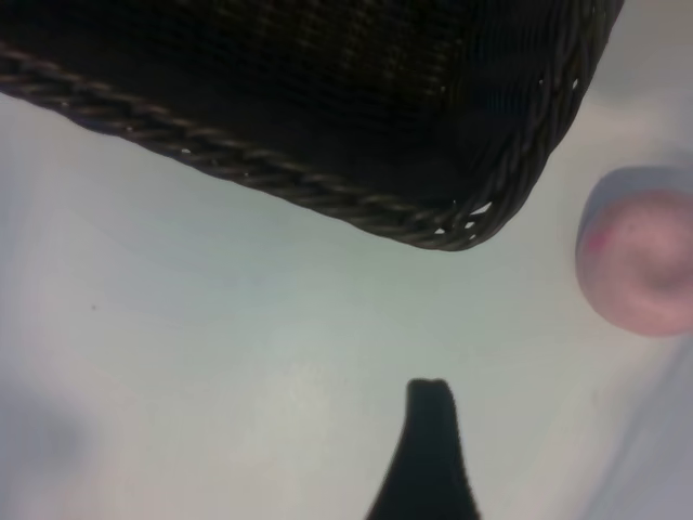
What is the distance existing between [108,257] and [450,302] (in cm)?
14.5

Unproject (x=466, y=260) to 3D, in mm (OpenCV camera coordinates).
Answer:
(47, 5, 226)

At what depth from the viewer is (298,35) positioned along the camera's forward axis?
222 mm

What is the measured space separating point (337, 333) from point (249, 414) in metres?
0.051

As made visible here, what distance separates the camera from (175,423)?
0.778 feet

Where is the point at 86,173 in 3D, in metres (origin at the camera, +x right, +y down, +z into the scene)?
(-0.111, -0.031, 0.236)

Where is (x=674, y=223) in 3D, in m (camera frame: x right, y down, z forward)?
(0.115, -0.009, 0.199)

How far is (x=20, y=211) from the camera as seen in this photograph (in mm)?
238

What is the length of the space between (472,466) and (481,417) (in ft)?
0.067

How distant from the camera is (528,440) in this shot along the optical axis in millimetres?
227

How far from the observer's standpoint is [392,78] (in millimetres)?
220

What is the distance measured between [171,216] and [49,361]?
0.082 m

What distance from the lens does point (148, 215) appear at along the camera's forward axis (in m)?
0.234

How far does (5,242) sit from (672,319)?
26.3 cm

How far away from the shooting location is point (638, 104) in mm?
219

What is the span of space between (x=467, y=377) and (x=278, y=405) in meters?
0.079

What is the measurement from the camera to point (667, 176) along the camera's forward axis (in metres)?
0.220

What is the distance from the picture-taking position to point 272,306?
9.15 inches
